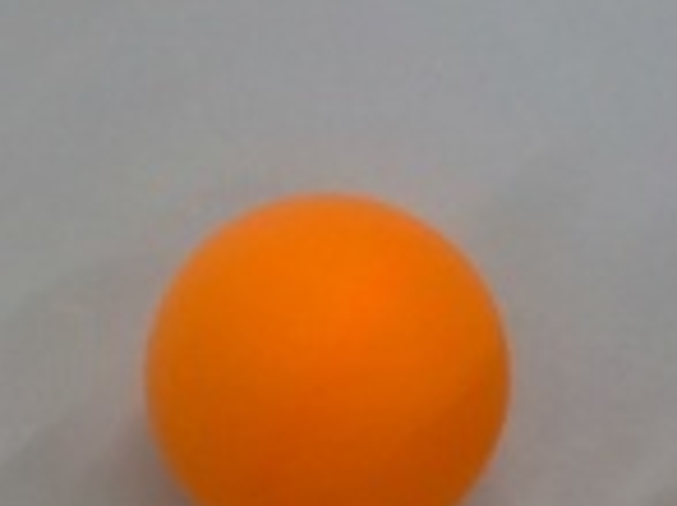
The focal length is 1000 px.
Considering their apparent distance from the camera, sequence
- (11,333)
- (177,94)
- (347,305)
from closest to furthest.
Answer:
(347,305) < (11,333) < (177,94)

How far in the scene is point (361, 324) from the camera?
0.096 m

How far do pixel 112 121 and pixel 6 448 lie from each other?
49 mm

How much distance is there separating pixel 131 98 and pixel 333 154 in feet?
0.100

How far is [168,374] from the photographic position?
99mm

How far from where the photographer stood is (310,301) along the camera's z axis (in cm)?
9.6

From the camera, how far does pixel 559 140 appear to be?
0.154m

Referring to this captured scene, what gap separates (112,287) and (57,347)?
0.036ft

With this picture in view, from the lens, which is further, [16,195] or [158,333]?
[16,195]

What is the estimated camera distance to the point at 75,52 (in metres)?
0.149

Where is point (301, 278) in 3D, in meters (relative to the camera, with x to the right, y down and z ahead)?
(-0.004, 0.003, 0.097)

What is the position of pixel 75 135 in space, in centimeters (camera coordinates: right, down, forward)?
(-3.7, -1.6, 14.2)

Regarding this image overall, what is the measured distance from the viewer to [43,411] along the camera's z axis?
0.124 meters

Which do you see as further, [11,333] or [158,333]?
[11,333]

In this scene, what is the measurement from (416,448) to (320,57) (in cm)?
7.6

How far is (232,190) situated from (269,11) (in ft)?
0.106

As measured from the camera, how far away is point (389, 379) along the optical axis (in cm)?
9.6

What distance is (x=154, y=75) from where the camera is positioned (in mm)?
149

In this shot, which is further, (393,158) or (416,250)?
(393,158)

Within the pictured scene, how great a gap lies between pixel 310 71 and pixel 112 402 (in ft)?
0.194

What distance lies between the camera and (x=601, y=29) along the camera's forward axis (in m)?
0.166

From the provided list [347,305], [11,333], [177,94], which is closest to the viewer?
[347,305]

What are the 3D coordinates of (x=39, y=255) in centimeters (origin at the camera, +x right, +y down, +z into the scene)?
(-4.0, 0.0, 13.3)
